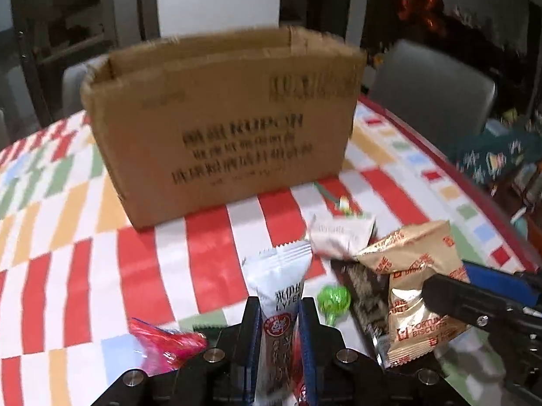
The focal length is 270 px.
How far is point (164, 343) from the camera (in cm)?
15.1
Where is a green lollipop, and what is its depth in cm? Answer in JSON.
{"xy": [335, 298], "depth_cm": 19.2}
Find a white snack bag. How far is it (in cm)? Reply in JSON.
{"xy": [335, 237], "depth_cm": 20.8}
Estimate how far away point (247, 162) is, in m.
0.233
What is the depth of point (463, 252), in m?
0.246
